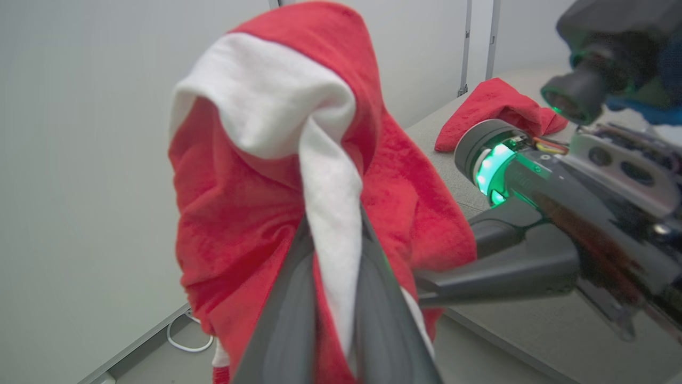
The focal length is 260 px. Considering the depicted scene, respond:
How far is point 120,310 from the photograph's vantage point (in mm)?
539

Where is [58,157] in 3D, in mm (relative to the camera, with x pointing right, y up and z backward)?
(-478, 43, -410)

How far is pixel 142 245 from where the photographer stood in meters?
0.54

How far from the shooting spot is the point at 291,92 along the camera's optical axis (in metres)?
0.07

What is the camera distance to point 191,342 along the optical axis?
0.61 m

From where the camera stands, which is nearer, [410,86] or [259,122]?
[259,122]

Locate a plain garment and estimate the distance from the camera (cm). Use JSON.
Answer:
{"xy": [495, 104], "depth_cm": 42.1}

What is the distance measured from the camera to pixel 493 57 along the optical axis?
1352 millimetres

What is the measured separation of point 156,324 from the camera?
60.4 cm

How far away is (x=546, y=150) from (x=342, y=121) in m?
0.11

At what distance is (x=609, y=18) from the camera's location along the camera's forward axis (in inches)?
2.70

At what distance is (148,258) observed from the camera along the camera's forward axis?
21.86 inches

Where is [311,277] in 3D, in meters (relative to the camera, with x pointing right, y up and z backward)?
(-0.008, -0.024, -0.067)

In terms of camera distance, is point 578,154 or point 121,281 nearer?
point 578,154

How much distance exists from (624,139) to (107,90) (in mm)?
636

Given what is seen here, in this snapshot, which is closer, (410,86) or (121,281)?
(121,281)

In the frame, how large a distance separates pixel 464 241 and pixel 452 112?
65.3 centimetres

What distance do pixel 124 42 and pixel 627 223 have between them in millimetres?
648
